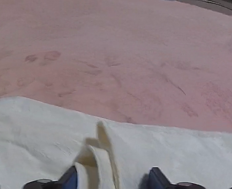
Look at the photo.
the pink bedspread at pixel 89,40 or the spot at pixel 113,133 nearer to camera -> spot at pixel 113,133
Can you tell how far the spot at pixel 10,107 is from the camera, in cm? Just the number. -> 19.1
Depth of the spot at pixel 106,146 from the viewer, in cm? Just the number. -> 17.8
